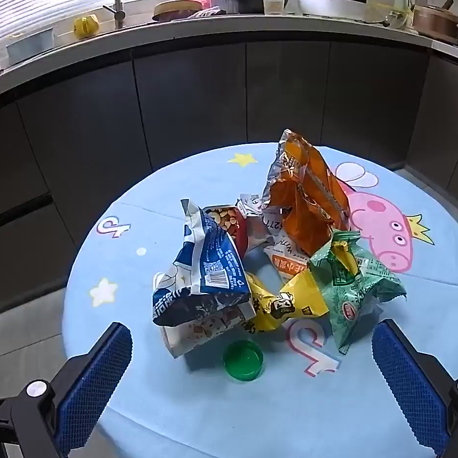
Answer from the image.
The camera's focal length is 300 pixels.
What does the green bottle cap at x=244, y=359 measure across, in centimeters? I'd put it at 3.8 cm.
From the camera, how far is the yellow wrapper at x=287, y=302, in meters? Roughly 0.256 m from the viewpoint.
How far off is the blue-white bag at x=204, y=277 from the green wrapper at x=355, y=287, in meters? My estimate is 0.136 m.
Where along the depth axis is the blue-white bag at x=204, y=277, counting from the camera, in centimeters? Approximately 21.5 cm.
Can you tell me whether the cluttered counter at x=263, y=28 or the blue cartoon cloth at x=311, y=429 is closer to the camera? The closer one is the blue cartoon cloth.
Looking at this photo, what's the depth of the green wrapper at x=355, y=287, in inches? 10.2 in or so.
